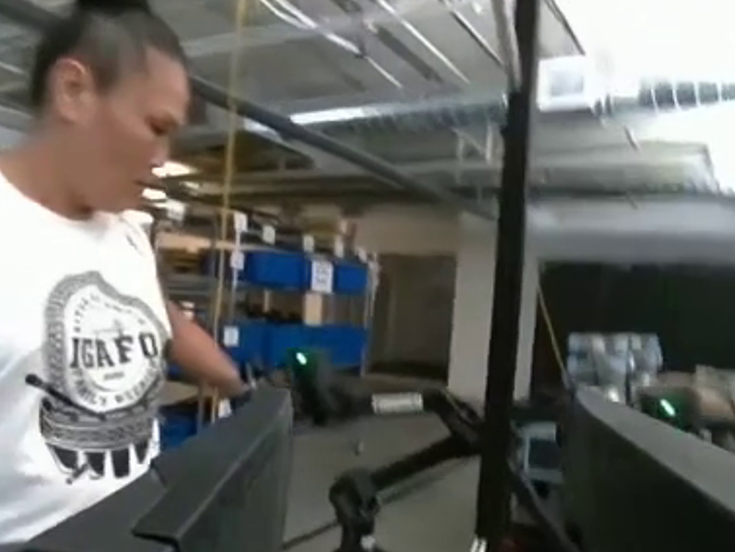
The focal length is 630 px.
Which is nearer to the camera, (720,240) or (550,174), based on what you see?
(720,240)

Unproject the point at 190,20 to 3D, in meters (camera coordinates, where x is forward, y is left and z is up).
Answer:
(3.980, 1.106, 1.589)

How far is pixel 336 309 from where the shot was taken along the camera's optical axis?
15.907ft

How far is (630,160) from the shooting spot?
16.544 feet

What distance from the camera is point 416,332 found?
203.69 inches

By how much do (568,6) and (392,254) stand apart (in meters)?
2.37

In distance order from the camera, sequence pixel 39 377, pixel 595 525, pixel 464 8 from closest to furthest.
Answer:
pixel 595 525, pixel 39 377, pixel 464 8

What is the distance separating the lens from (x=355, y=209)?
17.759 ft

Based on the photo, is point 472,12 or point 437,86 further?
point 437,86

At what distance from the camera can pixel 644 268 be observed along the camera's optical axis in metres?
4.84

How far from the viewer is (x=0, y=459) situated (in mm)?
684

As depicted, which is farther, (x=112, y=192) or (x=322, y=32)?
(x=322, y=32)

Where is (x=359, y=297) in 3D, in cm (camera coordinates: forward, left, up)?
(498.5, 6.1, -17.3)

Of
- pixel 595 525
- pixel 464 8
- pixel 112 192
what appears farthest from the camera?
pixel 464 8

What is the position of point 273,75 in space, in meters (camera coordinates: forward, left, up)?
(4.640, 0.681, 1.458)

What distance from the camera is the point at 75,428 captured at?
0.74m

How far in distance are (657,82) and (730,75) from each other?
1.346 feet

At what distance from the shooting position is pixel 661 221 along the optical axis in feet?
16.04

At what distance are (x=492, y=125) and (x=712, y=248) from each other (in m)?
1.89

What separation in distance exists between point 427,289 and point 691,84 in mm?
2396

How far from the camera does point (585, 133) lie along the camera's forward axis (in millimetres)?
4823

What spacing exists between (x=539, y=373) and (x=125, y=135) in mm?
4615

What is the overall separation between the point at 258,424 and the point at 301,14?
414.8cm
